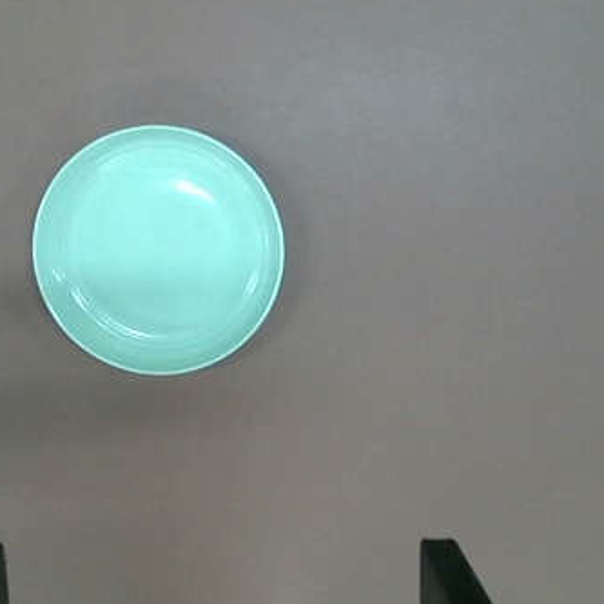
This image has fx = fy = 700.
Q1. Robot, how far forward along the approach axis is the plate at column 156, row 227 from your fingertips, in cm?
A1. about 42.2 cm

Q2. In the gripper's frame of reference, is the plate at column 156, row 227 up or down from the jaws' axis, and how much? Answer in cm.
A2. 6.9 cm up

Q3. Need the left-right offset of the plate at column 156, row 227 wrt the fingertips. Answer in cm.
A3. 6.9 cm to the left

